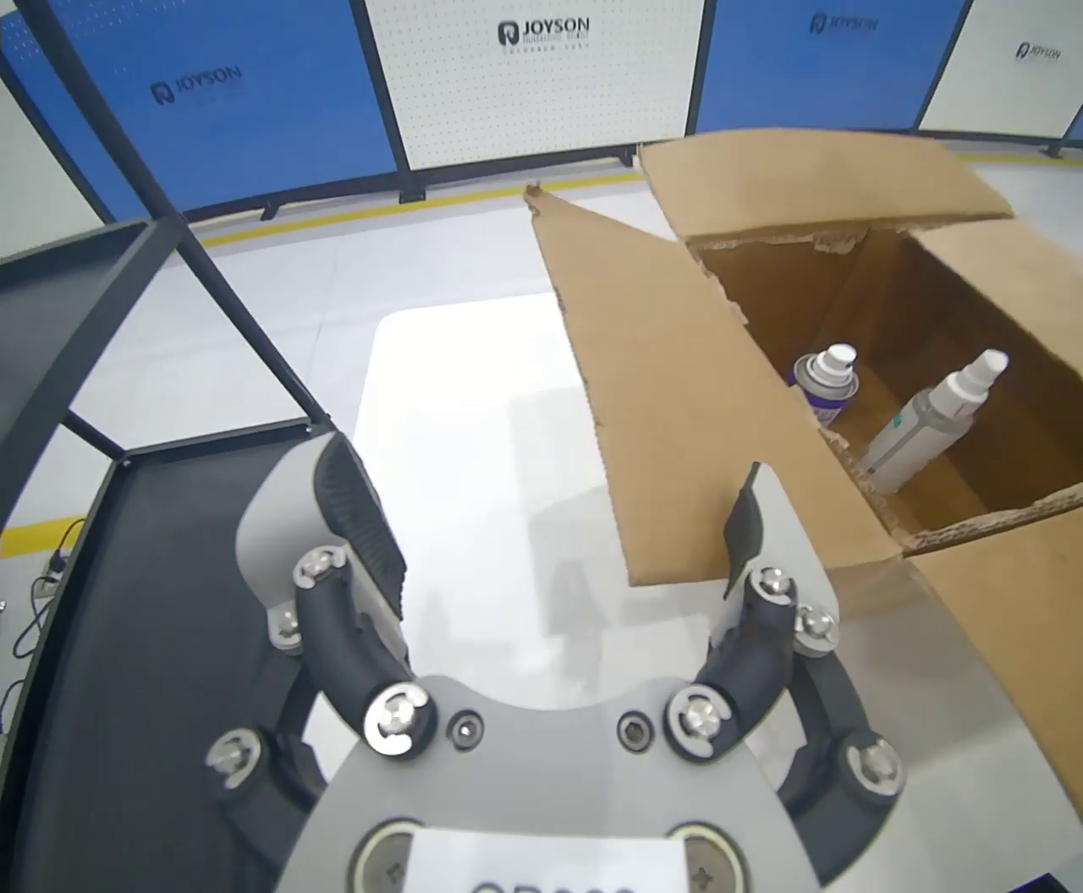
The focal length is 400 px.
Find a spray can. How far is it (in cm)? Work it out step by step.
Pixel: (825, 375)
Edges: (813, 353), (849, 402)
Span in the image = sqrt((849 - 813)**2 + (402 - 353)**2) = 61 px
True span ~ 4.1 cm
Depth = focal length * true span / span in the image = 400 * 4.1 / 61 = 26.9 cm
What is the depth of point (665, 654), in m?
0.28
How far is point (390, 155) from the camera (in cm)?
191.6
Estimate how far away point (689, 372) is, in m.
0.17
